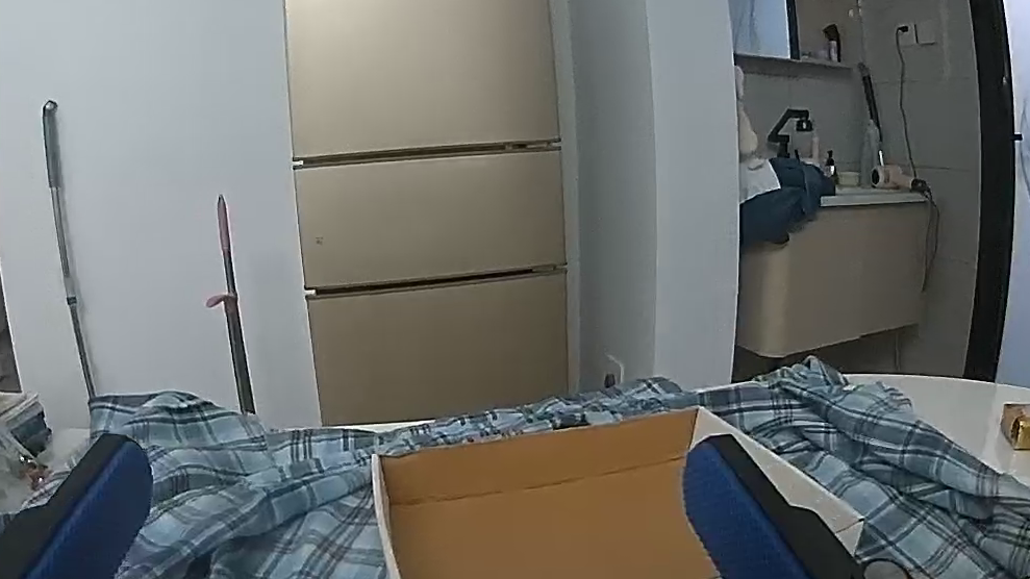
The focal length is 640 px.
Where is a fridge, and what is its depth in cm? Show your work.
Position in the image: (422, 93)
Opposite edges: (290, 105), (555, 87)
Span in the image = √((555 − 290)² + (105 − 87)²) = 266 px
True span ≈ 51.4 cm
Distance from the camera = focal length × true span ÷ span in the image = 640 × 51.4 ÷ 266 = 123.7 cm
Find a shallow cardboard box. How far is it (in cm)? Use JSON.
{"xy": [532, 553], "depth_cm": 33.9}
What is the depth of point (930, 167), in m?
1.63
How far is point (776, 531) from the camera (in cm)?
7.4
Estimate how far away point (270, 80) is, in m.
1.62
